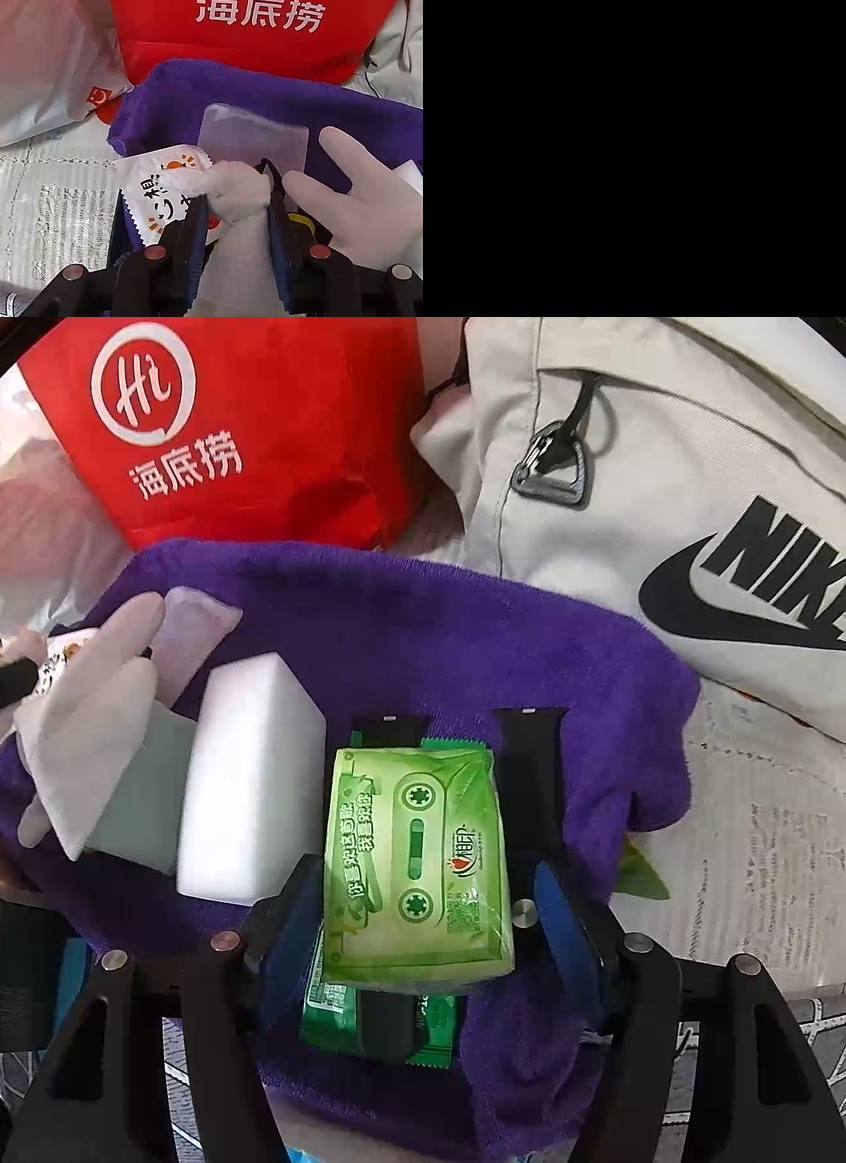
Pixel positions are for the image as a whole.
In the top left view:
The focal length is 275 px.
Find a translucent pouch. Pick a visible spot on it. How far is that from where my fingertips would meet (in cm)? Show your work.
Where the fingertips would meet: pixel (235, 201), depth: about 13.1 cm
Translucent pouch: pixel (254, 138), depth: about 22.2 cm
Ahead = object depth - fingertip depth = 22.2 - 13.1 = 9.1 cm
Right of the fingertips: about 1.5 cm
Down from the fingertips: about -2.8 cm
Total distance = sqrt(ahead^2 + right^2 + down^2) = sqrt(9.1^2 + 1.5^2 + (-2.8)^2) = 9.6 cm
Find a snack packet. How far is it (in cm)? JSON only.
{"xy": [161, 191], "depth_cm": 14.9}
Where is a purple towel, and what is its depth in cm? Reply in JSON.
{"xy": [374, 107], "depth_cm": 24.1}
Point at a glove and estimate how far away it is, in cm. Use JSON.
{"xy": [365, 214], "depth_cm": 12.9}
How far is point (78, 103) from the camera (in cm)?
20.3
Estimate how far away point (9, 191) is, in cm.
16.8
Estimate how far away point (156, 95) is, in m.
0.20
